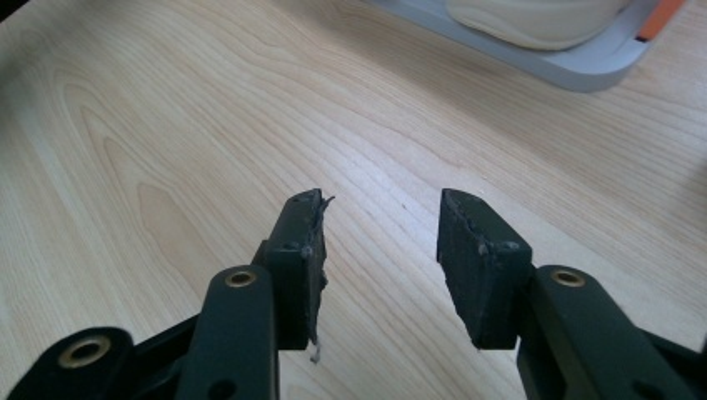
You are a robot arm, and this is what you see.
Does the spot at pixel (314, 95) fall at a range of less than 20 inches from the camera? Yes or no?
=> Yes.
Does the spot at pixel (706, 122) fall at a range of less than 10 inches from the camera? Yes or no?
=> Yes.
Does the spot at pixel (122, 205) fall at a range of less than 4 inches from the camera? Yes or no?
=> No.
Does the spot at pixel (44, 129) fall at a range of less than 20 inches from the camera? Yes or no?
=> Yes.
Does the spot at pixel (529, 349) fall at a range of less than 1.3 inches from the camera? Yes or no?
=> No.
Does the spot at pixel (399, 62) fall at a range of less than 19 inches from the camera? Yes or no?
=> Yes.
